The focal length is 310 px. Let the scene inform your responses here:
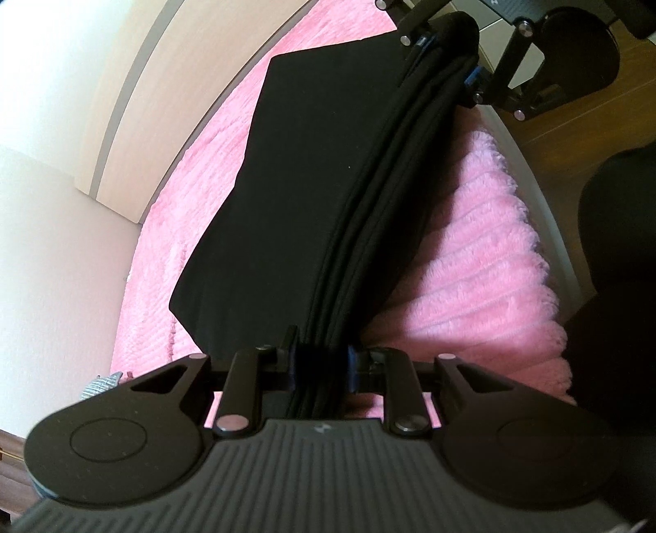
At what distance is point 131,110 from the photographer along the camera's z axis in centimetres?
80.7

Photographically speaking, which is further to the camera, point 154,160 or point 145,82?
point 154,160

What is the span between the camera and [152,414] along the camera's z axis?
2.27 inches

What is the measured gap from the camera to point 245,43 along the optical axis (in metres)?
0.66

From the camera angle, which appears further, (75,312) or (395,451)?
(75,312)

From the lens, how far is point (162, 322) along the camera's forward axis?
1.663ft

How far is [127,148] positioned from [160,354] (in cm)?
94.7

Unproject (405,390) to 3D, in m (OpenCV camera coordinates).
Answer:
(0.020, 0.032, 0.077)

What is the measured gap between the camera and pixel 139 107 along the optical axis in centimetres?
80.0

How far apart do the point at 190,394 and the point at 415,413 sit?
2.37 inches

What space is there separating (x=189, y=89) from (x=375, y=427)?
3.450ft

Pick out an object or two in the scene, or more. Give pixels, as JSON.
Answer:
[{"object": "pink fluffy blanket", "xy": [483, 262]}, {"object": "black folded garment", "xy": [304, 196]}]

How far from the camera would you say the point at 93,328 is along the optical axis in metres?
0.90

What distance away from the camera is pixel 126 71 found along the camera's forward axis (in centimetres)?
68.3

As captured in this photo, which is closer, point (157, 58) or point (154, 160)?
point (157, 58)

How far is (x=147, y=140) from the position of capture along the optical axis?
36.54 inches

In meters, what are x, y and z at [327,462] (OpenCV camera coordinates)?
(0.000, 0.036, 0.051)

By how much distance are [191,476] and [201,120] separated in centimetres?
109.7
